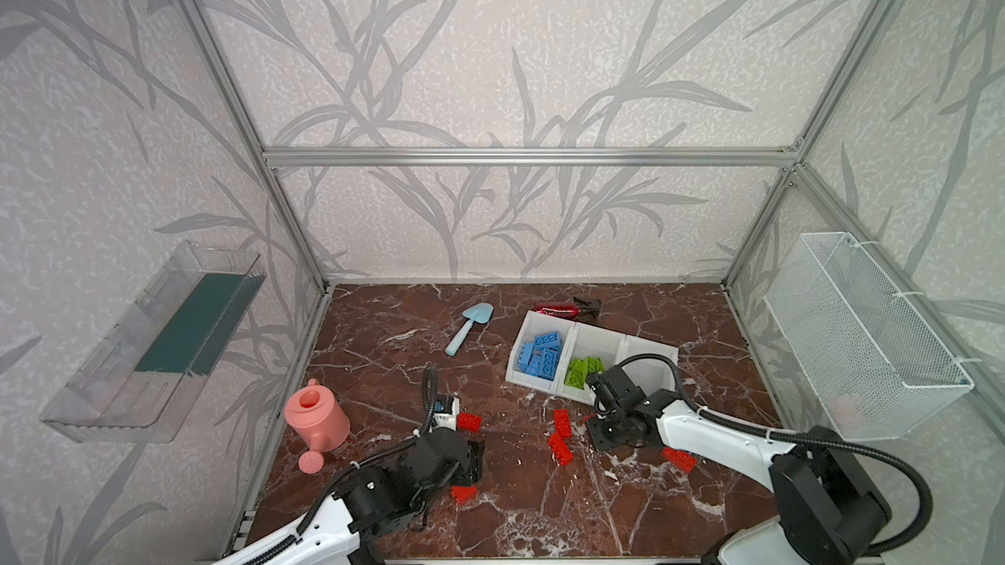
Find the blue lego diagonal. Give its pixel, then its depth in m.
(527, 348), 1.045 m
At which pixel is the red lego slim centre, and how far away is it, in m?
(559, 447), 0.894 m
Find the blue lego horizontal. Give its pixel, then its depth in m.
(553, 339), 1.044 m
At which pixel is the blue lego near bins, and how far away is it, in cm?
(546, 355), 101.6 cm
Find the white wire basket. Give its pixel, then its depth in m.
(848, 362), 0.815 m
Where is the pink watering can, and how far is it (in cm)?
(314, 409), 85.0 cm
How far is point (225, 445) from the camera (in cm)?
87.2
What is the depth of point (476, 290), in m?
1.22
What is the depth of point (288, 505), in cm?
84.3
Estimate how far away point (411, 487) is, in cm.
56.9
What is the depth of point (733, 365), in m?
1.06
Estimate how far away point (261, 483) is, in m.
0.89
